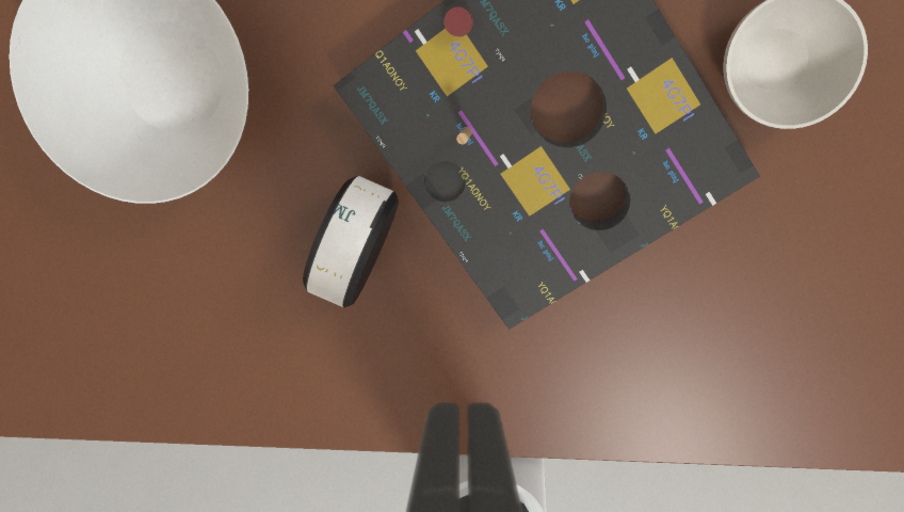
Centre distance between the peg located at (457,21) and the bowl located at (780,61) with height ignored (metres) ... 0.20 m
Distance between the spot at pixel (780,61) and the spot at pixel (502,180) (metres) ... 0.19 m
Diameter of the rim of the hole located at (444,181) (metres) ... 0.03 m
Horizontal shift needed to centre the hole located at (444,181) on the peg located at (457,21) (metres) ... 0.10 m
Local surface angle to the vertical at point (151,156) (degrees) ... 39 degrees
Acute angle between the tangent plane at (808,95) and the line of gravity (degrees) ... 44 degrees
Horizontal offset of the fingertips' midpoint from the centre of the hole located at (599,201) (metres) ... 0.08 m
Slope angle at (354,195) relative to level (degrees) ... 60 degrees
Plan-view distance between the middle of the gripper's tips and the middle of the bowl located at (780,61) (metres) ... 0.17 m
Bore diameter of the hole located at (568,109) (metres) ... 0.05 m
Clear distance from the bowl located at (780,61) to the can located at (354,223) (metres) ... 0.22 m
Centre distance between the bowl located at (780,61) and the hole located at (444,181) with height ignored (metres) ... 0.23 m
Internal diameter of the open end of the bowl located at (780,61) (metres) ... 0.08 m
